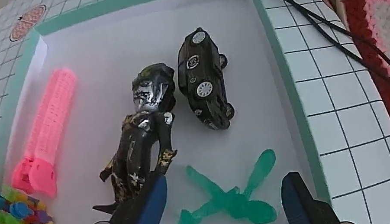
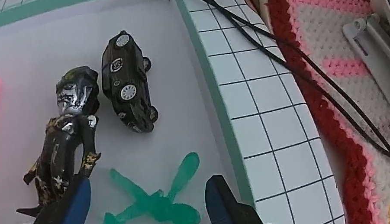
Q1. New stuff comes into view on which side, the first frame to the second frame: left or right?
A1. right

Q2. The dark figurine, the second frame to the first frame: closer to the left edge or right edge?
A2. right edge

